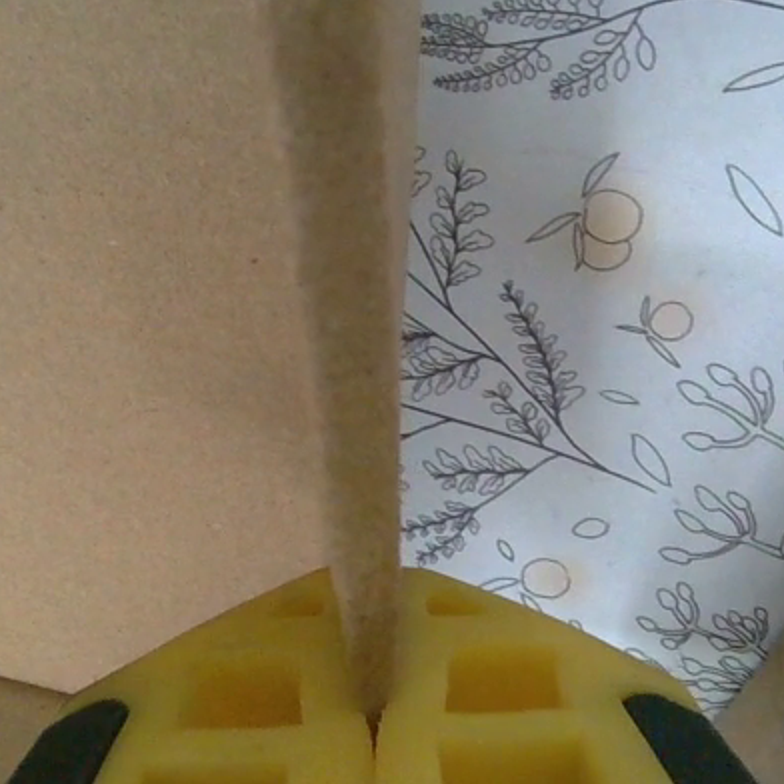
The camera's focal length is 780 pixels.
Q1. How far is the cardboard at (63, 307) from the end effector fingertips? Answer in a sentence.
A1. The fingertips are 6.7 cm from the cardboard at (63, 307).

